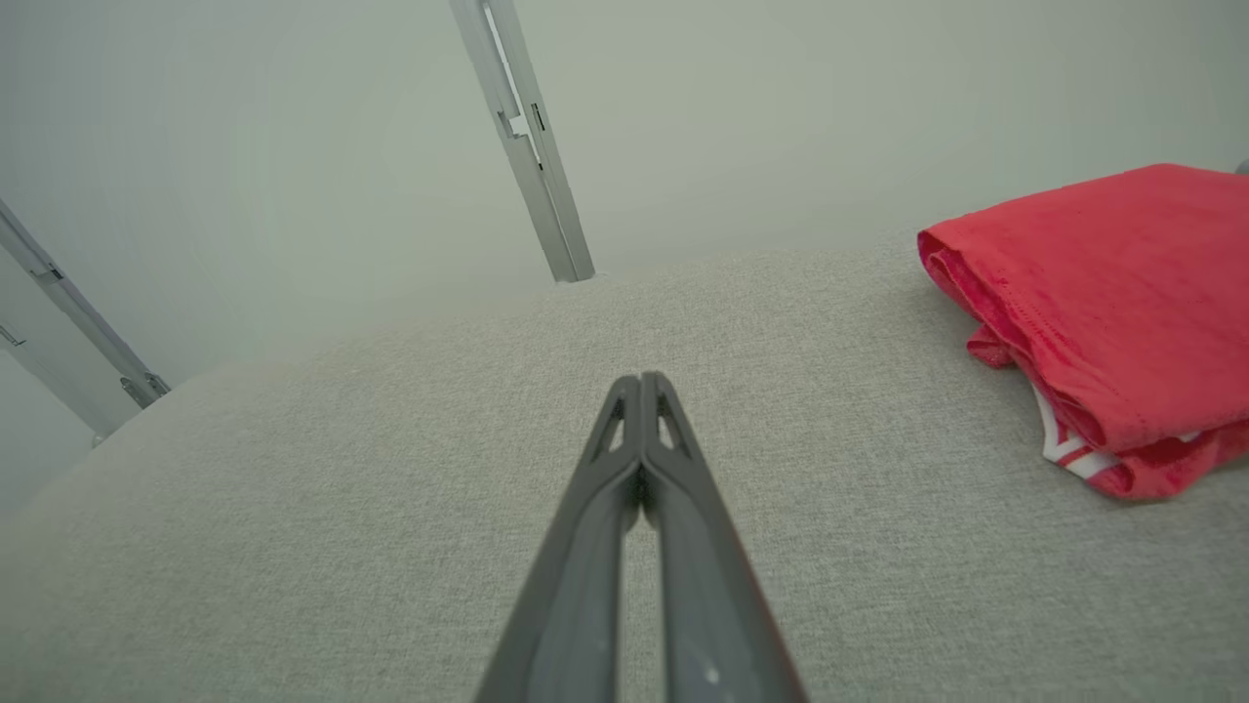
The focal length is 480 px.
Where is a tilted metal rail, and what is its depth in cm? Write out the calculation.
Location: (526, 147)
Edge pixels: (502, 145), (551, 129)
Apparent size = sqrt((551 - 502)**2 + (145 - 129)**2) = 52 px
Real size ~ 7.6 cm
Depth = focal length * real size / apparent size = 480 * 7.6 / 52 = 70.2 cm
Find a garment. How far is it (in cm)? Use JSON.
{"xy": [1113, 312], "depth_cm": 19.3}
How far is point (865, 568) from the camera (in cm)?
17.6
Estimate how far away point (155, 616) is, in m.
0.244
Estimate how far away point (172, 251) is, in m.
0.842
